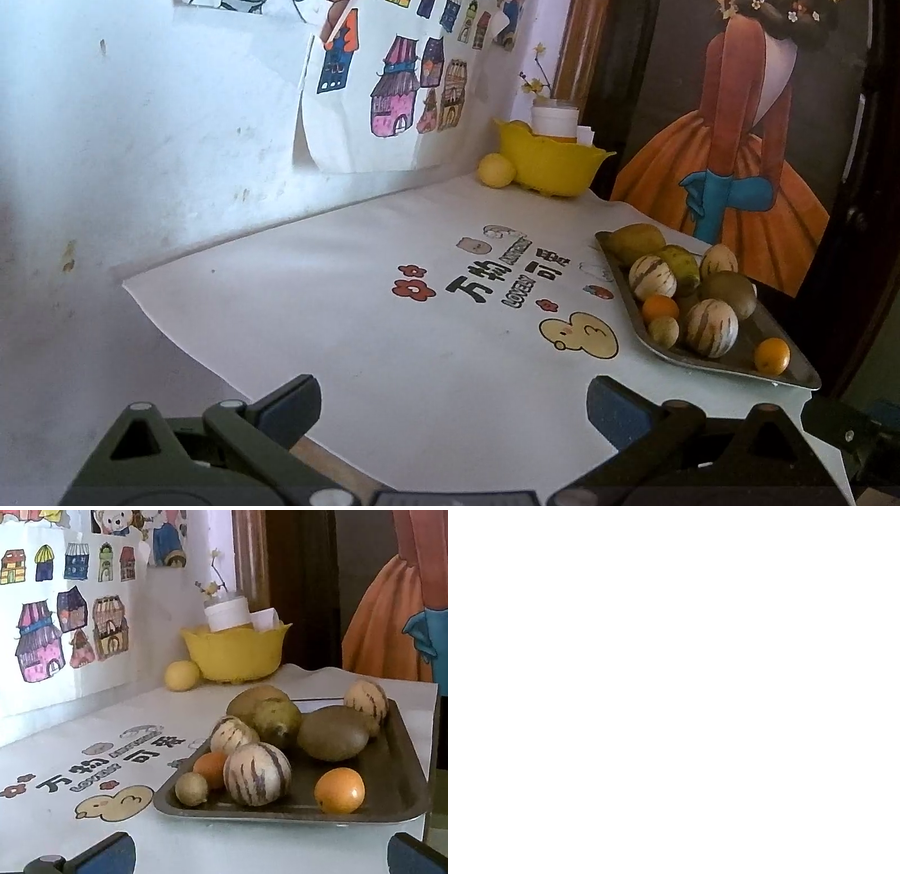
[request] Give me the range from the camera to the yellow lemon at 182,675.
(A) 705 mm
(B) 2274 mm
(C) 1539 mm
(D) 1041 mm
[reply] (A)
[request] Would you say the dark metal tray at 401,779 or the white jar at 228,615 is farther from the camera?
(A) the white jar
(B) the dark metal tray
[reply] (A)
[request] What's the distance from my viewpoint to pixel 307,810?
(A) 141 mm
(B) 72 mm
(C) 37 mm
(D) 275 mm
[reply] (D)
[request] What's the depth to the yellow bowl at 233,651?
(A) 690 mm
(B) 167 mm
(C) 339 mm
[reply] (A)
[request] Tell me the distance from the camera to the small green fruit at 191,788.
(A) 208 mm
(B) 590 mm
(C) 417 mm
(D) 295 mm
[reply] (D)
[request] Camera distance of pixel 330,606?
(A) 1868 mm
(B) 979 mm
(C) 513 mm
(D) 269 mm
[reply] (B)
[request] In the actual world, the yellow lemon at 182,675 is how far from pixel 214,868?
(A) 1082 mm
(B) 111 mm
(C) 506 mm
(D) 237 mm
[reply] (C)
